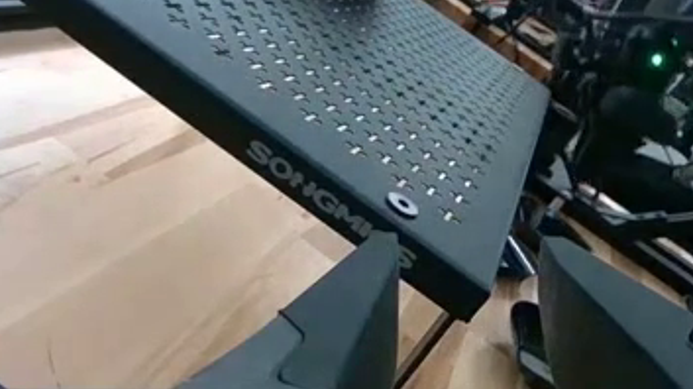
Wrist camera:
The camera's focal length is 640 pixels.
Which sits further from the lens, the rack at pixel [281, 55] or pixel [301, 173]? the rack at pixel [281, 55]
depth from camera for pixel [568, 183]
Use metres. about 0.761 m
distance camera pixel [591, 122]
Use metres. about 0.559 m
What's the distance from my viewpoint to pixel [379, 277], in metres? about 0.087 m
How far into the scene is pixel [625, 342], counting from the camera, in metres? about 0.070 m
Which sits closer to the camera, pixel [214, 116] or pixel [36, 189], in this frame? pixel [214, 116]
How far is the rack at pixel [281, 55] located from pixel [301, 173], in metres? about 0.060 m
